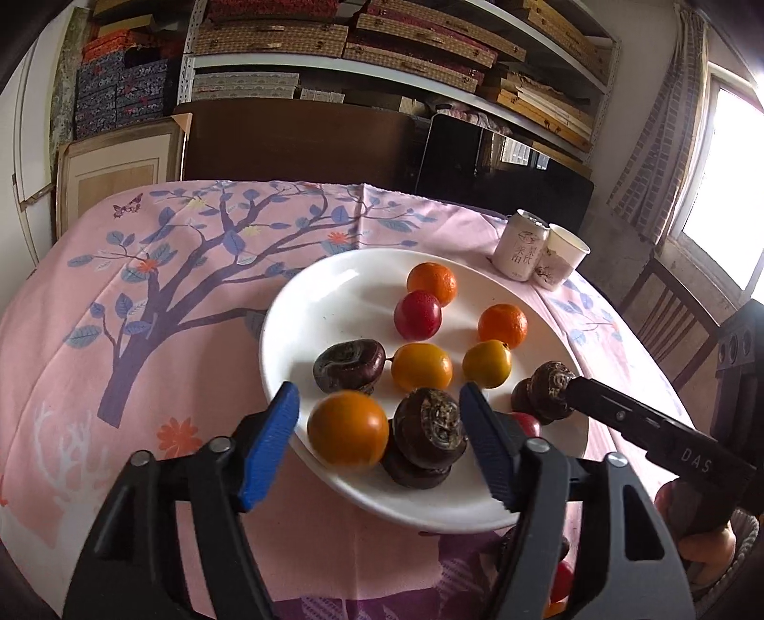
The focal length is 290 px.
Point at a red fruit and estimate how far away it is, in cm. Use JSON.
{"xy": [418, 317], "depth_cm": 21.9}
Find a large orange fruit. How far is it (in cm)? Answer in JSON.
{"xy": [505, 324], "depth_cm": 23.0}
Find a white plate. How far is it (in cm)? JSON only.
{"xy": [346, 295], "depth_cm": 25.3}
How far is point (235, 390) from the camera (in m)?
0.172
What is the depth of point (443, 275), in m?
0.253
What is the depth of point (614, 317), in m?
0.360
